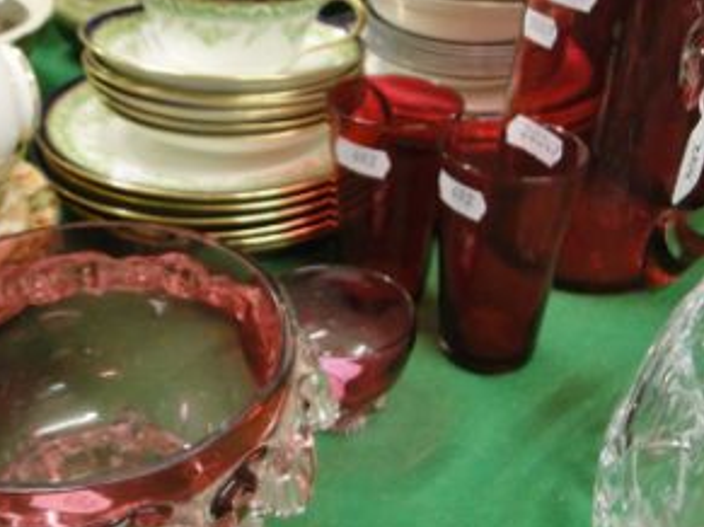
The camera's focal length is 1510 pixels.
Question: Give the 3D distance separating the green patterned plate at pixel (153, 71) and the green patterned cup at pixel (233, 22). Use a full sentence.
Answer: The segment joining the green patterned plate at pixel (153, 71) and the green patterned cup at pixel (233, 22) has a length of 2.0in.

Question: Depth of the green patterned plate at pixel (153, 71) from the viewer? Use a full sentence.
Answer: Relative to the camera, the green patterned plate at pixel (153, 71) sits at a depth of 31.2in.

Question: closest to cam between the tall red glass jug at pixel (651, 90) and the surface at (231, 315)? Use a full sentence.
Answer: Between the tall red glass jug at pixel (651, 90) and the surface at (231, 315), the one more in the foreground is the surface at (231, 315).

Question: Tell me the distance from the viewpoint to the green patterned cup at pixel (233, 22). Use a full sentence.
Answer: The estimated depth of the green patterned cup at pixel (233, 22) from the camera is 31.6in.

Question: Depth-wise, the white china plate at pixel (180, 151) or the surface at (177, 288): which comes first? Use a full sentence.
Answer: Of the white china plate at pixel (180, 151) and the surface at (177, 288), the camera is closer to the surface at (177, 288).

Question: How far into the scene is the surface at (347, 496), counting from the camera? Use a full sentence.
Answer: The surface at (347, 496) sits 27.0in from the camera.

